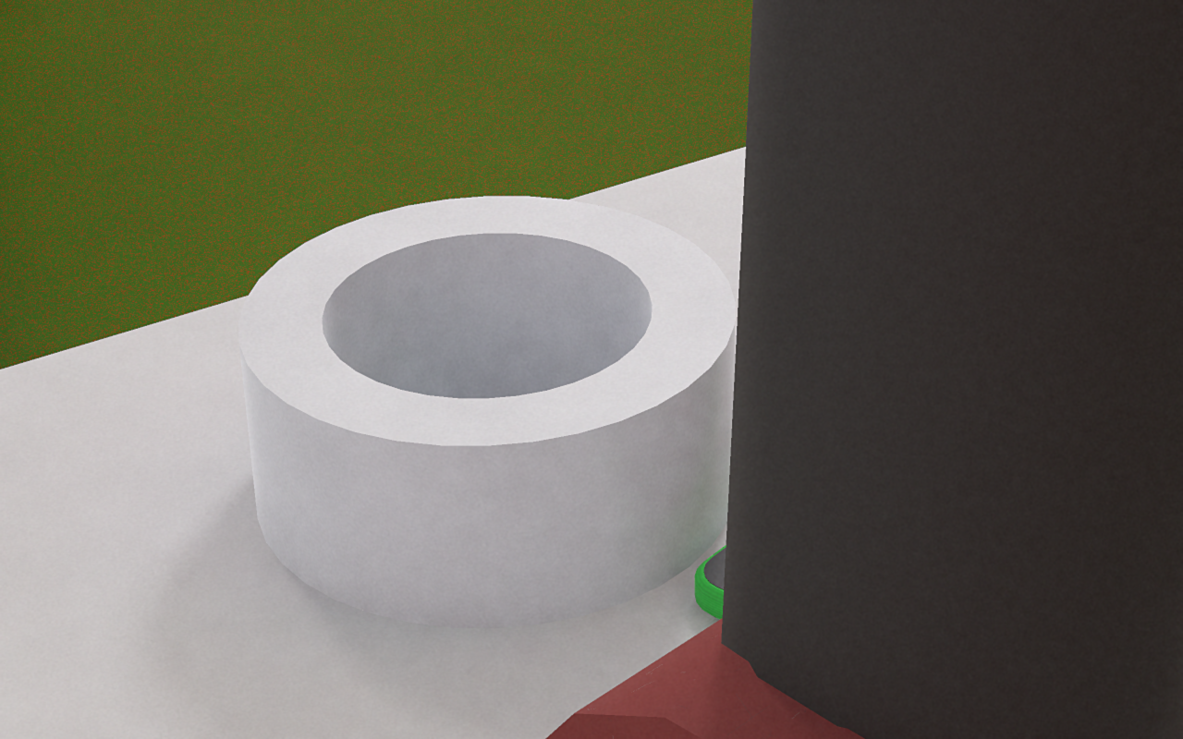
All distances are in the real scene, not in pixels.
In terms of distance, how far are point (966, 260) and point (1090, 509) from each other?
38mm

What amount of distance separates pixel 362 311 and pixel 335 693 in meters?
0.108

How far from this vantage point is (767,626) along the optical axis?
36.4cm

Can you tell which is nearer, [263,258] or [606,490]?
[606,490]

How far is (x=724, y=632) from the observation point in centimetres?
38.3

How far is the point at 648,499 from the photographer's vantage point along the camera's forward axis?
24.88 inches

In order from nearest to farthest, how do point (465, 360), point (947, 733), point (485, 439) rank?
point (947, 733) < point (485, 439) < point (465, 360)

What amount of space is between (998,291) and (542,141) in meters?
2.445

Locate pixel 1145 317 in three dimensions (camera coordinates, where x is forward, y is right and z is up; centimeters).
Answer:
(32.4, 6.3, 0.6)

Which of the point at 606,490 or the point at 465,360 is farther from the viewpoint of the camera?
the point at 465,360

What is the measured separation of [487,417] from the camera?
0.619 metres

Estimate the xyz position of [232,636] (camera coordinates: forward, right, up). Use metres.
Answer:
(0.634, -0.080, -0.059)

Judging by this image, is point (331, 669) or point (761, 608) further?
point (331, 669)

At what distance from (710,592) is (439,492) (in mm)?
65

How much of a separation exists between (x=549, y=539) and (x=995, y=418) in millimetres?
303

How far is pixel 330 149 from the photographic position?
2752 mm

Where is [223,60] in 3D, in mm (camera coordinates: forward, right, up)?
(2931, -377, 316)

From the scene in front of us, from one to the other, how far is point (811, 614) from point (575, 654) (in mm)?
272

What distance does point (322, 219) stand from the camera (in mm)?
2629

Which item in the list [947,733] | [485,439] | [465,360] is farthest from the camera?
[465,360]

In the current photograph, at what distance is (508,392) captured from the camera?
714mm

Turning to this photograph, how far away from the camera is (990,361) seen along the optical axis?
324 millimetres

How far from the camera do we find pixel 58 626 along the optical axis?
639 mm
